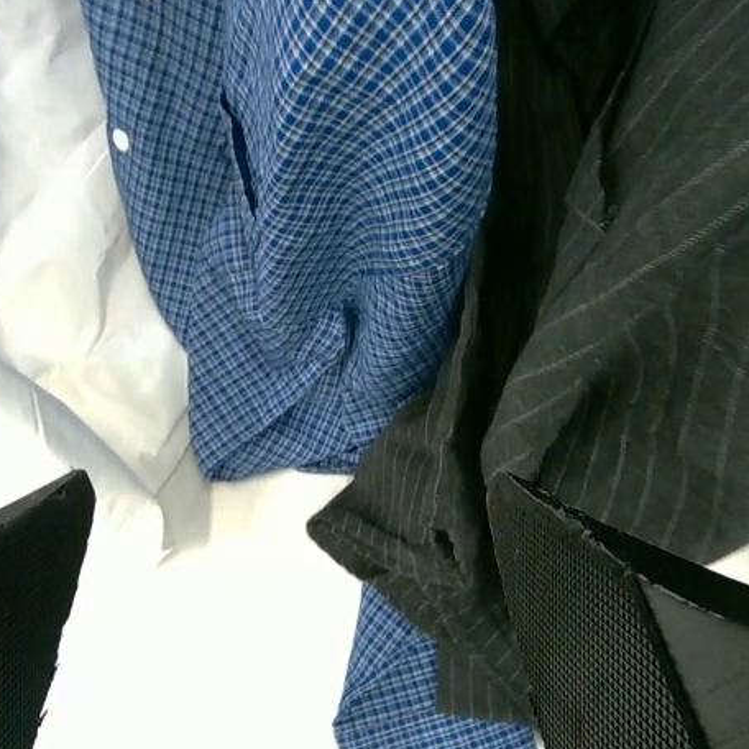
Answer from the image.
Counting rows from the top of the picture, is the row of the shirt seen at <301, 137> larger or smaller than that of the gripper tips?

smaller

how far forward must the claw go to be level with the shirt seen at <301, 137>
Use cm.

12.4 cm

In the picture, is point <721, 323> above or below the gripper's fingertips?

above

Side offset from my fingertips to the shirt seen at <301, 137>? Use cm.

right: 0.3 cm

